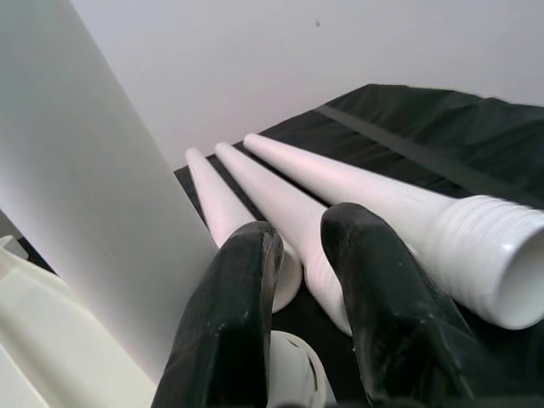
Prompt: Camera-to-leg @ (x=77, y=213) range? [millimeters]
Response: 64 millimeters, roughly.

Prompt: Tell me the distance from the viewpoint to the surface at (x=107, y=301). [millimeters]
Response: Roughly 71 millimeters.

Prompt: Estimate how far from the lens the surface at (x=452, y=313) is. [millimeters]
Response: Roughly 63 millimeters.

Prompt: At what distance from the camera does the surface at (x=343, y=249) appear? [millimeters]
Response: Estimated at 79 millimeters.

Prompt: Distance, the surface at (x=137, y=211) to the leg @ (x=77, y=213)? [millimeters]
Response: It comes to 11 millimeters.

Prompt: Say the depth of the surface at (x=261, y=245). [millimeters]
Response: 73 millimeters, roughly.

